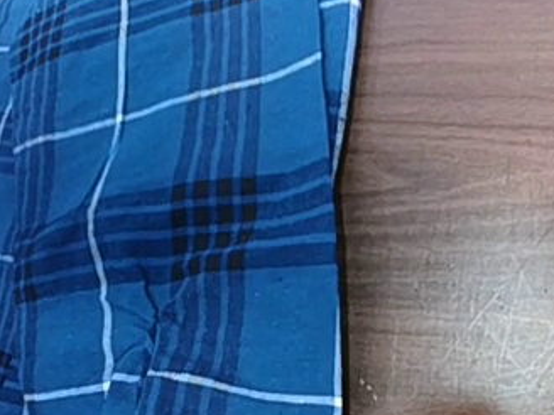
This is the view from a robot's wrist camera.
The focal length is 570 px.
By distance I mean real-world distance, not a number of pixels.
What's the distance between the point at (389, 297) and the point at (36, 196)? A rough figure will do. Answer: about 168mm
Between the point at (369, 377) and the point at (29, 299), which is further from where the shot was taken? Answer: the point at (29, 299)
Find the distance between the point at (495, 110) and the camera. A rough figure will do. Answer: about 199mm
